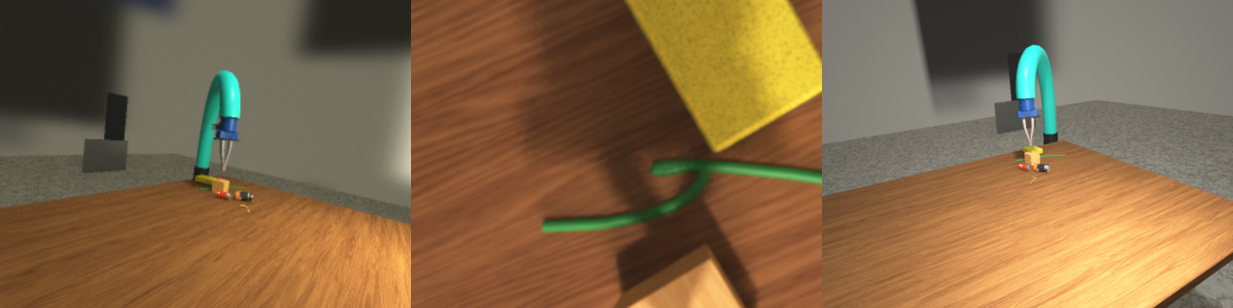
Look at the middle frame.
<question>Let me know the depth of the sponge at (721, 24). Tell me briefly.</question>
<answer>That's 211 millimetres.</answer>
<question>Verify: the spot at pixel (681, 73) has smaller depth from the camera than the spot at pixel (591, 149).</question>
<answer>yes</answer>
<question>Give me the depth of the spot at pixel (423, 24). Tell me briefly.</question>
<answer>Roughly 260 millimetres.</answer>
<question>I'd like the distance from the camera to the spot at pixel (688, 37). Tell me briefly.</question>
<answer>That's 212 millimetres.</answer>
